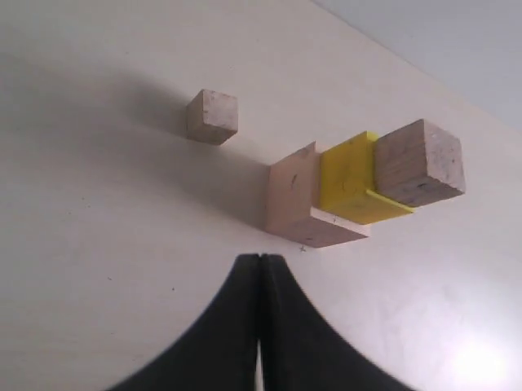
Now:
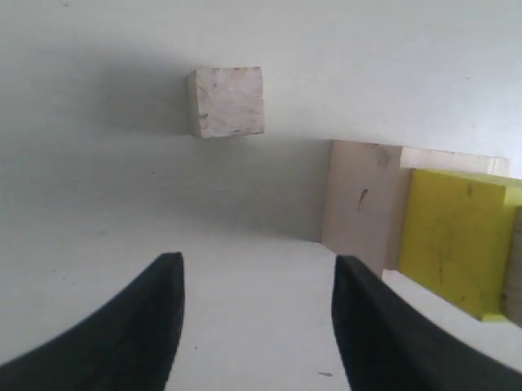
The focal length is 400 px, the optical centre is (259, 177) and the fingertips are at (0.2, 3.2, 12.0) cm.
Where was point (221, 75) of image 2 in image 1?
[216, 95]
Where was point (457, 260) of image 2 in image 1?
[350, 176]
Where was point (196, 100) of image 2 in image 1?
[202, 103]
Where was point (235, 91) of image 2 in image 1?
[223, 105]
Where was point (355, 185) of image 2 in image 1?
[287, 177]
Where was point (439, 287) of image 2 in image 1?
[343, 194]
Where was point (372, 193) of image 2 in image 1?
[299, 174]
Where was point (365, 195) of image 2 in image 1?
[295, 179]
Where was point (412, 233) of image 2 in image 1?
[325, 182]
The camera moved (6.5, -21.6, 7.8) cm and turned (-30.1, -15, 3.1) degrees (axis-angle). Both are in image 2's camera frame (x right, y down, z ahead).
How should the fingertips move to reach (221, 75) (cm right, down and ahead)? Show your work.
Same point in image 1: (216, 95)
Lens distortion: small
With the camera's turn undone = (216, 95) rotated by (30.1, 15, -3.1) degrees = (314, -181)
Disparity in y = -181 - 75 = -256 px
Pixels from centre = -181 - 177 = -358 px
Depth = (focal length * move down - pixels from centre * move ahead) / disparity = (400 * (-21.6) - (-358) * 7.8) / (-256) = (-8640 - (-2792.4)) / (-256) = -5847.6 / (-256) = 22.8 cm
Right of the camera = (x - centre x) * depth / focal length = (221 - 259) * 22.8 / 400 = -2.2 cm
Down from the camera = (y - centre y) * depth / focal length = (75 - 177) * 22.8 / 400 = -5.8 cm
Offset = (right, down, depth) - fingertips = (-2.2, -5.8, 22.8) - (0.2, 3.2, 12.0) = (-2.4, -9.0, 10.8) cm
If I closed now, would that point be between the fingertips? no
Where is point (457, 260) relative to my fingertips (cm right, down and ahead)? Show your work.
Same point in image 1: (350, 176)
Lens distortion: small
With the camera's turn undone = (350, 176) rotated by (30.1, 15, -3.1) degrees = (493, -82)
Disparity in y = -82 - 260 = -342 px
Pixels from centre = -82 - 177 = -259 px
Depth = (focal length * move down - pixels from centre * move ahead) / disparity = (400 * (-21.6) - (-259) * 7.8) / (-342) = (-8640 - (-2020.2)) / (-342) = -6619.8 / (-342) = 19.4 cm
Right of the camera = (x - centre x) * depth / focal length = (457 - 259) * 19.4 / 400 = 9.6 cm
Down from the camera = (y - centre y) * depth / focal length = (260 - 177) * 19.4 / 400 = 4.0 cm
Offset = (right, down, depth) - fingertips = (9.6, 4.0, 19.4) - (0.2, 3.2, 12.0) = (9.4, 0.8, 7.4) cm
If I closed now, would that point be between the fingertips? no
